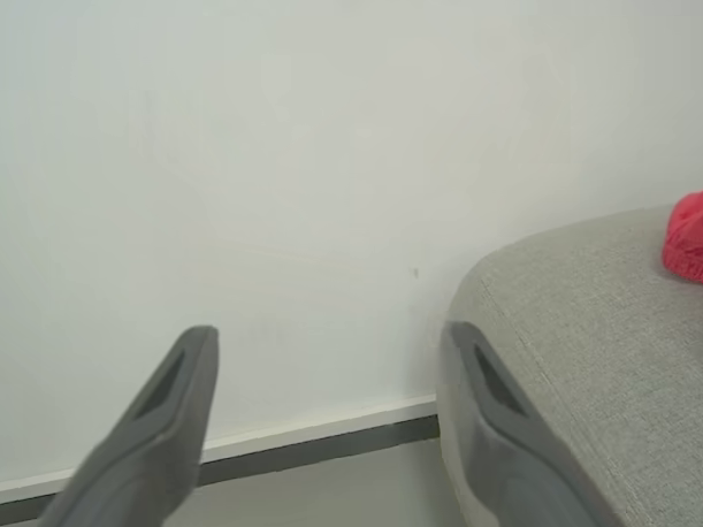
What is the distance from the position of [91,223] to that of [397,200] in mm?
315

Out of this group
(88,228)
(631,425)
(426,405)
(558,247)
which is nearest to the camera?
(631,425)

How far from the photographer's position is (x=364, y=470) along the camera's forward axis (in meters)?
0.710

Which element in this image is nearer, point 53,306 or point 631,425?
point 631,425

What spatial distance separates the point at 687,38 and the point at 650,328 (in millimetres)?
376

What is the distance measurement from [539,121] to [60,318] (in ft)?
1.801

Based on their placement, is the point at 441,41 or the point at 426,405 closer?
the point at 441,41

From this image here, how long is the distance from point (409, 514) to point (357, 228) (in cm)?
34.3

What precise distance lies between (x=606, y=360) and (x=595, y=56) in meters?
0.358

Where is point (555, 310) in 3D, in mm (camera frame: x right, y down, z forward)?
(146, 33, 401)

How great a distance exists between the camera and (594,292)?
1.304 feet

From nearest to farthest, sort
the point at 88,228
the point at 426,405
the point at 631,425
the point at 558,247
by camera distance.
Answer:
the point at 631,425, the point at 558,247, the point at 88,228, the point at 426,405

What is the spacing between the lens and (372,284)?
639 mm

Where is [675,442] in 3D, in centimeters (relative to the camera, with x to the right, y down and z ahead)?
(16.7, 9.1, 27.7)

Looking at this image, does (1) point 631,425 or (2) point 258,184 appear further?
(2) point 258,184

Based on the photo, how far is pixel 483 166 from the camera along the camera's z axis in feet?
1.979

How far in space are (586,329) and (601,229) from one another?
0.459 feet

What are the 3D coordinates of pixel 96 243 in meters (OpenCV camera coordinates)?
(-0.263, -0.020, 0.583)

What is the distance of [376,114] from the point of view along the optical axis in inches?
22.43

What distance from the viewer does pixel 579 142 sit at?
1.982 ft

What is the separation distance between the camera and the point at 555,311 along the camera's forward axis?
1.317 ft

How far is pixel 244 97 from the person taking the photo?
549 mm

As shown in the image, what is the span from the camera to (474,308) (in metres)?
0.473
